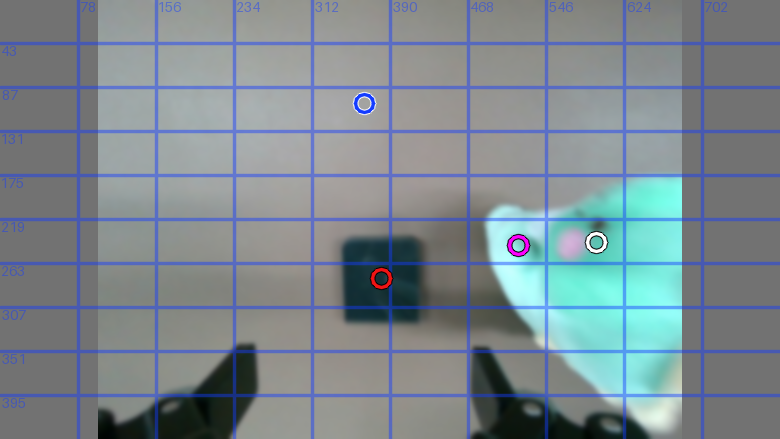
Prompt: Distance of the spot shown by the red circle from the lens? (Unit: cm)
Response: About 34.7 cm from the camera.

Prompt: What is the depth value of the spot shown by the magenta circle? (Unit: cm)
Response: Looks like 25.0 cm.

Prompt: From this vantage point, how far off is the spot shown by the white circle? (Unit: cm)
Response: Close to 18.7 cm.

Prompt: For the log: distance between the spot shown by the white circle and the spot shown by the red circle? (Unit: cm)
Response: Best guess: 20.3 cm.

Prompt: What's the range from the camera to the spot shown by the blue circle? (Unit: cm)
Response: Close to 33.5 cm.

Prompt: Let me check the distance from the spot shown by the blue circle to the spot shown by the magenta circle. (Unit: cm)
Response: Roughly 18.6 cm in a straight line.

